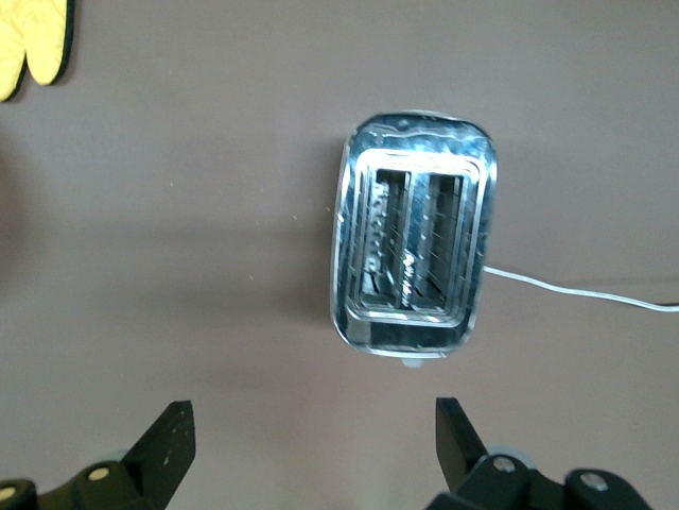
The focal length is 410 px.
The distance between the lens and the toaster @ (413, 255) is 0.413 m.
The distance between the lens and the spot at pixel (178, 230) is 0.594 m.
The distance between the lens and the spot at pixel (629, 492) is 0.091 m.
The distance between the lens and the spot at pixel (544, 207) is 0.583 m.
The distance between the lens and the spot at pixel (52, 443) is 0.658 m.
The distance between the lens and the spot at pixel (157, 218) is 0.591 m.
